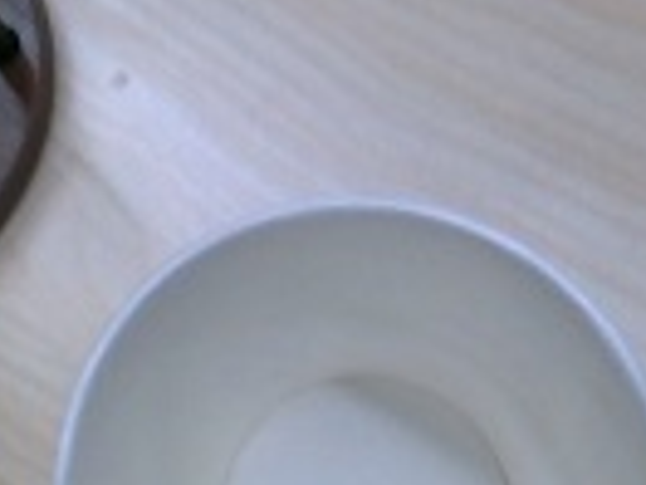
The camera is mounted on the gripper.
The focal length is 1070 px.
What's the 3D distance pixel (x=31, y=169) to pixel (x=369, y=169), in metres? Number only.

0.068

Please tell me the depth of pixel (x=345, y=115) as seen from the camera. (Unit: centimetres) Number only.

21.5

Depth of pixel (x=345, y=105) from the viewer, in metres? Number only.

0.216

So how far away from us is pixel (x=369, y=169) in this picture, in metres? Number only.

0.212

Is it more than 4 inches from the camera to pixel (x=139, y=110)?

Yep.

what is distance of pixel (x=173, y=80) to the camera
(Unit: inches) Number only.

8.6

